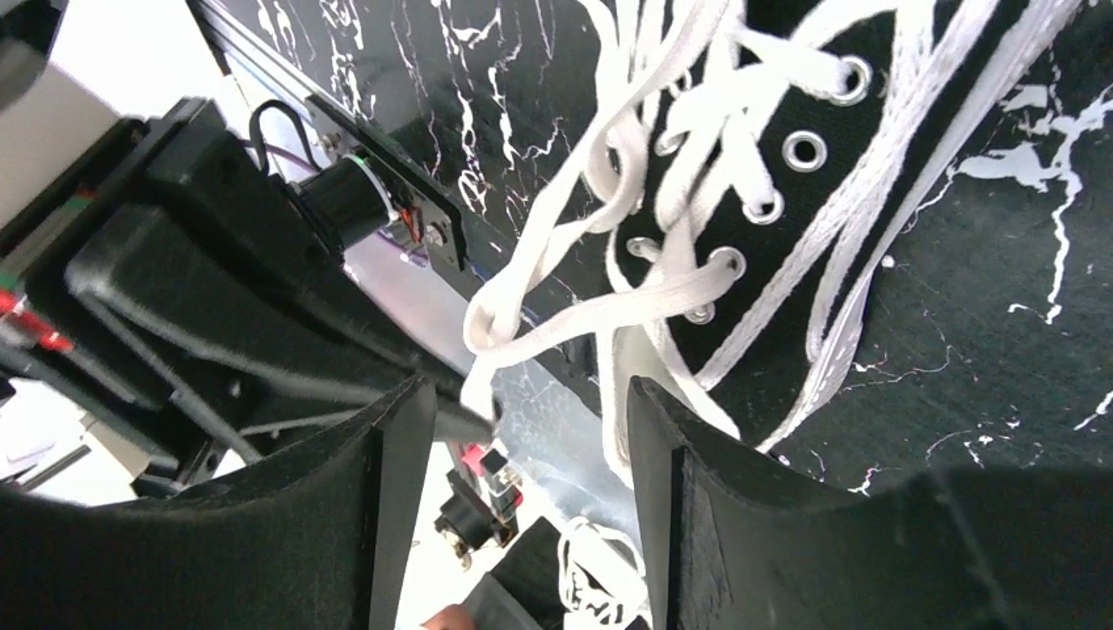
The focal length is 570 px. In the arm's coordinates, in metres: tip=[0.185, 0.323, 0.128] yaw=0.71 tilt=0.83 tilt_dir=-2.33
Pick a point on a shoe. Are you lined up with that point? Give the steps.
Shoe: at (786, 118)
Spot straight below the gripper: (773, 188)
Error right in the image ≈ 0.017 m
Error up in the image ≈ 0.062 m
Image right, in the arm's axes = (cos(yaw), sin(yaw)) = (cos(0.71), sin(0.71)) = (0.758, 0.652)
Image up, in the arm's axes = (-sin(yaw), cos(yaw)) = (-0.652, 0.758)
Move = error right × image right + error up × image up = 0.017 × (0.758, 0.652) + 0.062 × (-0.652, 0.758) = (-0.028, 0.058) m
New position = tip + move = (0.185, 0.323) + (-0.028, 0.058) = (0.157, 0.381) m
Length of the move = √((-0.028)² + 0.058²) = 0.064 m
Lined up (within 0.02 m)? 0.064 ≥ 0.02, so no
